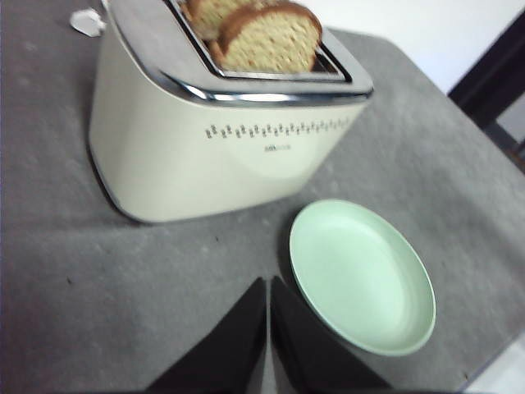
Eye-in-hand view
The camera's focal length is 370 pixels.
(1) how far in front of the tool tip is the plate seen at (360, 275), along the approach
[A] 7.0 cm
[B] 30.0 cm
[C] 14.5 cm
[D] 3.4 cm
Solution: B
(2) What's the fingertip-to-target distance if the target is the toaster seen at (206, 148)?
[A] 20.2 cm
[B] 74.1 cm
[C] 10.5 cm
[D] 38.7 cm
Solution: A
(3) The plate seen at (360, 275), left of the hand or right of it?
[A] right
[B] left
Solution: A
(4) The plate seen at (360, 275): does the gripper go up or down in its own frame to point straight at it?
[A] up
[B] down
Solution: B
